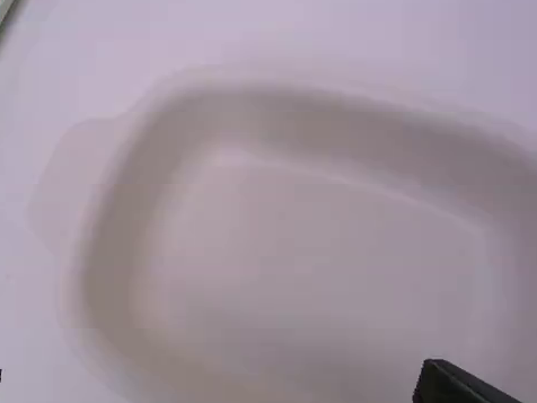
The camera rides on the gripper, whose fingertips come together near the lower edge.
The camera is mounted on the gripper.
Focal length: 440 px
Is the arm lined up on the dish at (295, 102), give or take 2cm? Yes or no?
No
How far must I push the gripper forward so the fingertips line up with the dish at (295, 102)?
0.125m
